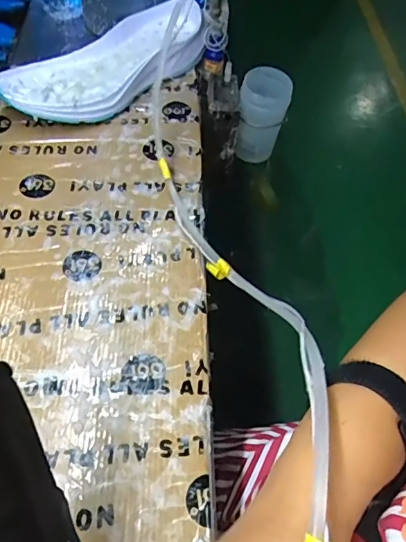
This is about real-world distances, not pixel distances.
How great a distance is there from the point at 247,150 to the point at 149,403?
1.659 feet

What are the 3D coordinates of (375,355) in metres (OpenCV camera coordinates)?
(0.107, 0.053, 0.290)

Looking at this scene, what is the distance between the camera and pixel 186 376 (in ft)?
1.204

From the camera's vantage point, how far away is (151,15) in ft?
1.956

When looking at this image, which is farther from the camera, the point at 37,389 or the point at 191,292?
the point at 191,292

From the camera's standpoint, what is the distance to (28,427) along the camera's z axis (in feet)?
0.725

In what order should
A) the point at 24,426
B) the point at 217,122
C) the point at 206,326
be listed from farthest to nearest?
1. the point at 217,122
2. the point at 206,326
3. the point at 24,426

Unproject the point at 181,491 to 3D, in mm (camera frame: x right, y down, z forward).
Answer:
(-15, 151, 320)

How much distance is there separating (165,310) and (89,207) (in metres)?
0.137

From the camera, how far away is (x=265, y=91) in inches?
28.78

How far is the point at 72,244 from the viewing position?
431mm

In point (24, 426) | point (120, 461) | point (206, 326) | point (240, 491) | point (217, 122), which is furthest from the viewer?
point (217, 122)

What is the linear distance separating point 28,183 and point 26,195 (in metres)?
0.015

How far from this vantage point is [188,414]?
13.78 inches

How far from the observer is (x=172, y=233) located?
17.56 inches

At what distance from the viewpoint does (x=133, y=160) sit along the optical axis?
1.652 ft

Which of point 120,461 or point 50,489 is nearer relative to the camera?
point 50,489

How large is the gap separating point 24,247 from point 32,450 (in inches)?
9.59

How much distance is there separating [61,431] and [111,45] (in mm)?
460

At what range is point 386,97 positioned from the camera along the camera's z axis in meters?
2.223

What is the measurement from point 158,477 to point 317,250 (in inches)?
74.38

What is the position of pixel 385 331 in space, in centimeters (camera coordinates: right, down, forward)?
(12.1, 4.0, 31.0)

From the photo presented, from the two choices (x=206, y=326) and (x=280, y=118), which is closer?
(x=206, y=326)
